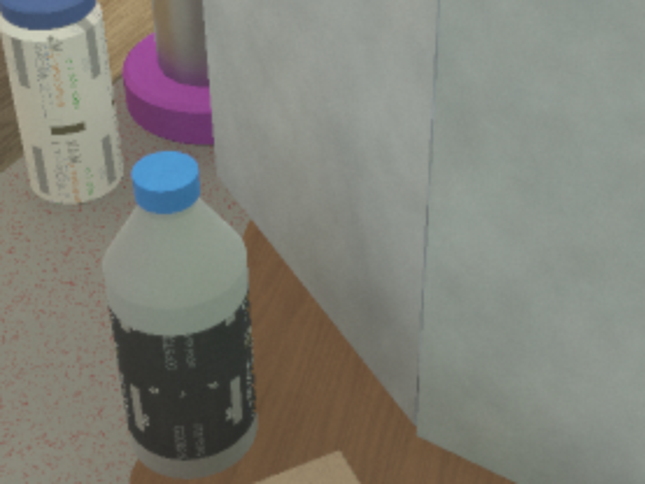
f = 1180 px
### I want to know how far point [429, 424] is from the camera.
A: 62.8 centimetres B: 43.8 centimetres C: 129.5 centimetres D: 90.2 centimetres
A

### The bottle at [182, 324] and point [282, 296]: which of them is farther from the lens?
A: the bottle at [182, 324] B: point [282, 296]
B

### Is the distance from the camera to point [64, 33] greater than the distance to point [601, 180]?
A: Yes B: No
A

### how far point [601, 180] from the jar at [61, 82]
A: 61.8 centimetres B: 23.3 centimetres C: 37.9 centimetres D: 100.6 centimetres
C

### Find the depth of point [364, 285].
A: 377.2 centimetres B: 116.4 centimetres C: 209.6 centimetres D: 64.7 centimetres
D

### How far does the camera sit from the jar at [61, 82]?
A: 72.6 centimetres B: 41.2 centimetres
A

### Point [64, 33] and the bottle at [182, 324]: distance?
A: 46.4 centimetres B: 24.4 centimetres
B

